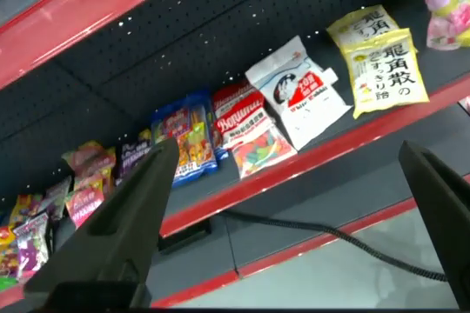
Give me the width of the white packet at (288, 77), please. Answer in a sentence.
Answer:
Side to side, the width of the white packet at (288, 77) is about 12.4 centimetres.
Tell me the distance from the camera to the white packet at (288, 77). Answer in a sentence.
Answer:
The photo places the white packet at (288, 77) at a depth of 60.4 centimetres.
